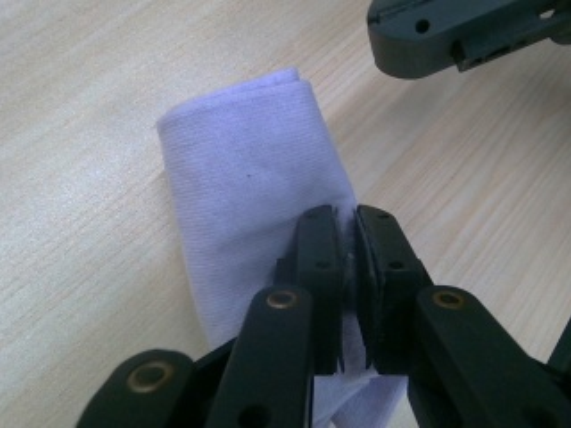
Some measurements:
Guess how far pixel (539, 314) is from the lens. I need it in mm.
Roughly 160 millimeters.

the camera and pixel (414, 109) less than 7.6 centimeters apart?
No.

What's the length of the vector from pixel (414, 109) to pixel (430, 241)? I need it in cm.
Roughly 5.3 centimeters.

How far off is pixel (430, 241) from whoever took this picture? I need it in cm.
Roughly 14.6 centimeters.

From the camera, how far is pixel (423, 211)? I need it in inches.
Roughly 5.8 inches.

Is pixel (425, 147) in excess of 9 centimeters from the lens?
Yes.

